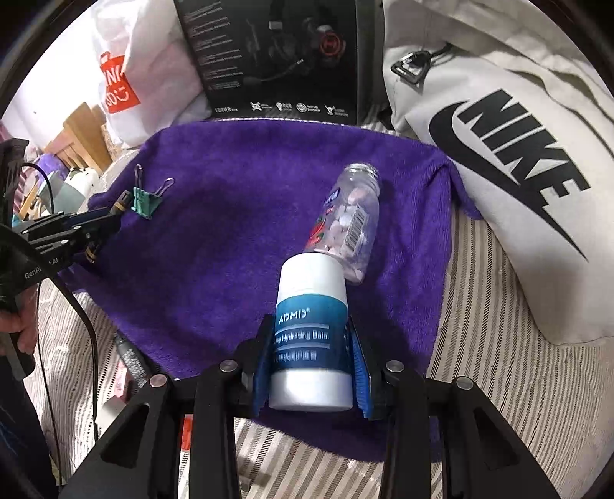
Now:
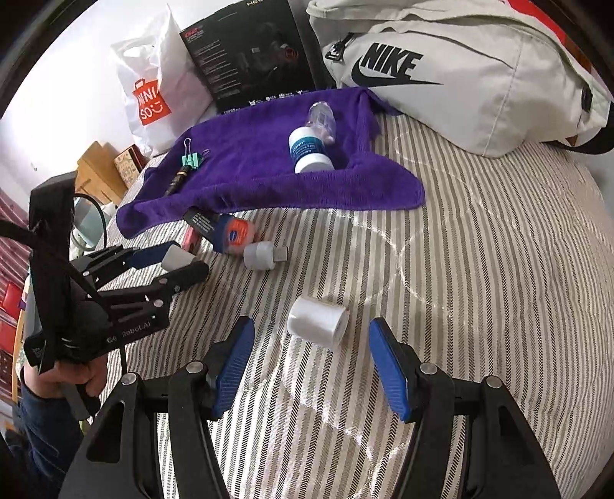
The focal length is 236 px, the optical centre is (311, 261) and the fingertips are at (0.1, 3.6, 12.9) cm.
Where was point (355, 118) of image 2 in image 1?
[418, 220]
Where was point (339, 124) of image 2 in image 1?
[383, 215]
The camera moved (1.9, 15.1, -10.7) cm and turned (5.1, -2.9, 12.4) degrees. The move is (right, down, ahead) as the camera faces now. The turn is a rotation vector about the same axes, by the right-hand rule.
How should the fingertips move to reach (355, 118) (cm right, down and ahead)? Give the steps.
Same point in image 1: (418, 220)
Lens distortion: too large to triangulate
Estimated depth ≈ 25.7 cm
Right of the camera ≈ 5.5 cm
Down from the camera ≈ -18.2 cm
From the fingertips = (right, down, depth) - fingertips = (5.5, -18.2, 25.7) - (0.1, 3.6, 12.9) = (5.4, -21.8, 12.8) cm
If I closed now, would that point be between the fingertips? no
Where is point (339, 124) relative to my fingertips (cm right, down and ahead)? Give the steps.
Same point in image 1: (383, 215)
Lens distortion: too large to triangulate
Estimated depth ≈ 26.8 cm
Right of the camera ≈ 3.6 cm
Down from the camera ≈ -17.7 cm
From the fingertips = (right, down, depth) - fingertips = (3.6, -17.7, 26.8) - (0.1, 3.6, 12.9) = (3.5, -21.3, 13.9) cm
If I closed now, would that point be between the fingertips? no
